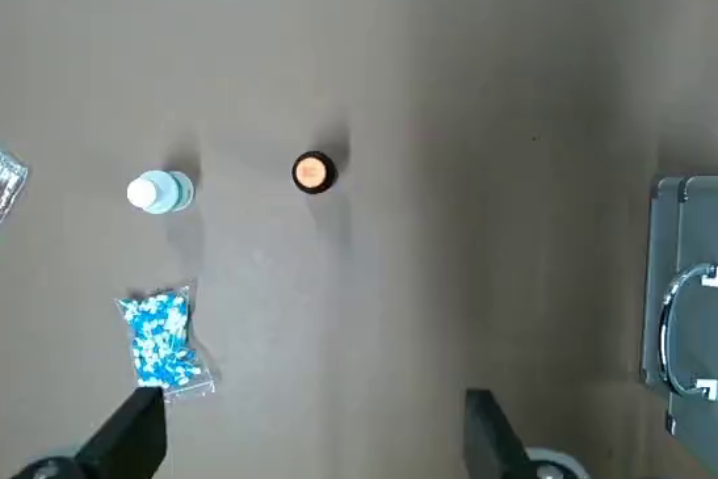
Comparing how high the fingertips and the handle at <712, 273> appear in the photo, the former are lower.
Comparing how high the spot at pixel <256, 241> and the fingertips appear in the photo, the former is higher.
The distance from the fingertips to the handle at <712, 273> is 409 millimetres.
